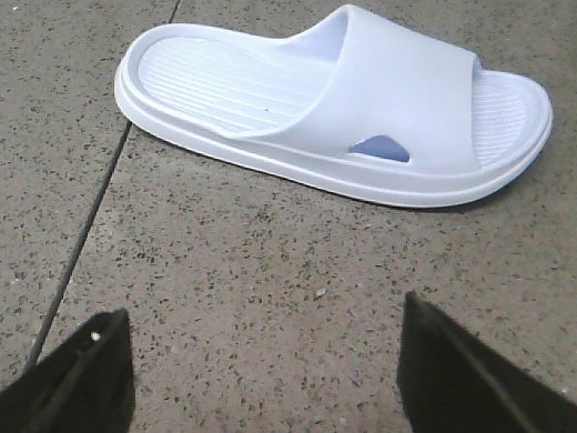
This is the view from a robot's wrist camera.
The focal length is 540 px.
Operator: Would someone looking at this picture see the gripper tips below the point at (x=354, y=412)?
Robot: No.
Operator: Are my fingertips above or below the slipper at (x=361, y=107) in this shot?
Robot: Below.
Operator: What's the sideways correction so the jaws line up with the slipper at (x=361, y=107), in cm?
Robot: Right by 5 centimetres.
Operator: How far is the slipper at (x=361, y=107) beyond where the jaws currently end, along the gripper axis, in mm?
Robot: About 172 millimetres.
